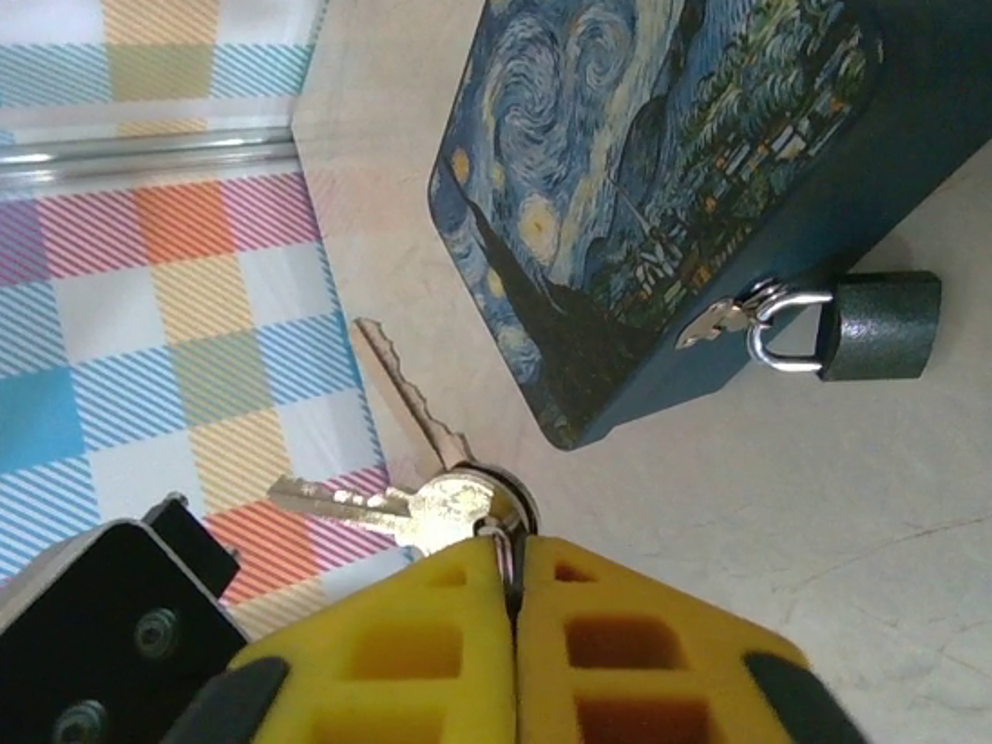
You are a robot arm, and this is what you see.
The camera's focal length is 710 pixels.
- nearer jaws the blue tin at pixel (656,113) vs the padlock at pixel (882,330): the blue tin
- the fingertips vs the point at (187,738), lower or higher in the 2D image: higher
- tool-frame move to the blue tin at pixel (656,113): 3.6 cm right; 3.9 cm up; 11.3 cm forward
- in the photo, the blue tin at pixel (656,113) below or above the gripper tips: above
